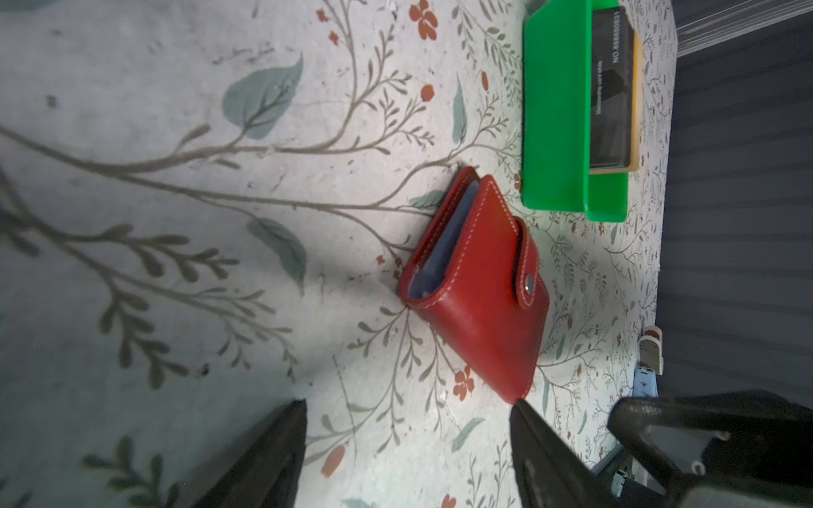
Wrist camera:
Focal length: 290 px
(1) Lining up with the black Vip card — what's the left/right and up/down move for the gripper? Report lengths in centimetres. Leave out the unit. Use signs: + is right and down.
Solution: [12.6, -12.0]
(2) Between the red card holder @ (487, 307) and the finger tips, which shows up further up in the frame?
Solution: the red card holder @ (487, 307)
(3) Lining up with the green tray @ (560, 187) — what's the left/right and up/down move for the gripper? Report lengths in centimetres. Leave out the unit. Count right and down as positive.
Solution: [9.2, -4.6]
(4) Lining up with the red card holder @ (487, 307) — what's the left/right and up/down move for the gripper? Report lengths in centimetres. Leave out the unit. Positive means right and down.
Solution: [3.7, -1.1]
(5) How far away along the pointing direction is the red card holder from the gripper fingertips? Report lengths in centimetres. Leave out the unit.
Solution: 4.2
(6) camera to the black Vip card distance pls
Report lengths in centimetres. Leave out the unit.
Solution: 16.9
